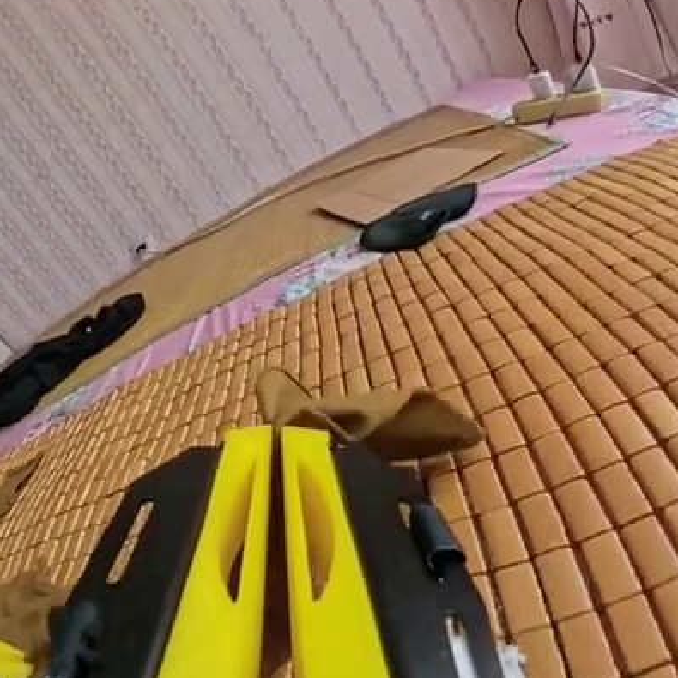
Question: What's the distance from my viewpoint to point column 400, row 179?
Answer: It's about 1.02 meters away.

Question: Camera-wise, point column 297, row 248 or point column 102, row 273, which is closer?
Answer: I'd say point column 297, row 248.

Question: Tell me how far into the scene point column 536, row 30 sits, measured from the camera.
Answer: Looks like 1.53 meters.

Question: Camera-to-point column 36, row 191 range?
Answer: Somewhere near 1.65 meters.

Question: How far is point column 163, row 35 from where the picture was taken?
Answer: Approximately 1.45 meters.

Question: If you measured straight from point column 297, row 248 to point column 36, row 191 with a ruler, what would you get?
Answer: Around 1.36 meters, point to point.

